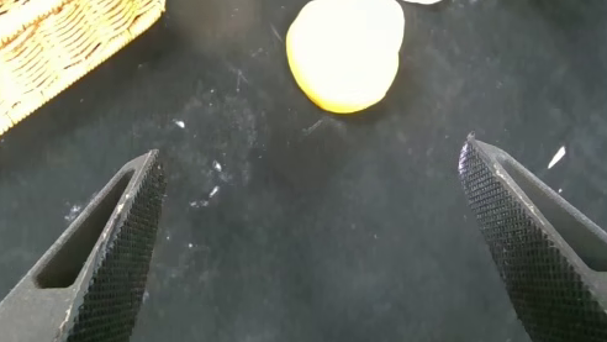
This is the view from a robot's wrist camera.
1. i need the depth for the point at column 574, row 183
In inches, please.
11.5 inches
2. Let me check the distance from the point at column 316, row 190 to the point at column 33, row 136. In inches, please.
6.9 inches
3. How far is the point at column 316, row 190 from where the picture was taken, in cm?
25.4 centimetres
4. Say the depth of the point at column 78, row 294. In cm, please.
6.6 centimetres
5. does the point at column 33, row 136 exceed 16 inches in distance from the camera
nope
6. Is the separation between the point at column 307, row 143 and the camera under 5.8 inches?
nope
